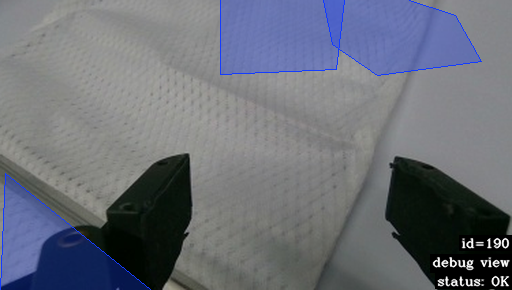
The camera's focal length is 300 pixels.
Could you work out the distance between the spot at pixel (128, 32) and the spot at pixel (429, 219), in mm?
242
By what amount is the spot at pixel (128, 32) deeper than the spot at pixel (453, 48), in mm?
45
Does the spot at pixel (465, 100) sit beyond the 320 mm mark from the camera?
no
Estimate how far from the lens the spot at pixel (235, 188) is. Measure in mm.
155
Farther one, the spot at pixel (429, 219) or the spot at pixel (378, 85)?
spot at pixel (378, 85)
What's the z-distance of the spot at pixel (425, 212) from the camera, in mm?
80
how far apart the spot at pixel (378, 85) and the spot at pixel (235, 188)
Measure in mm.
108
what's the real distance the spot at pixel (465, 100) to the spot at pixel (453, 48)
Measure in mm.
43
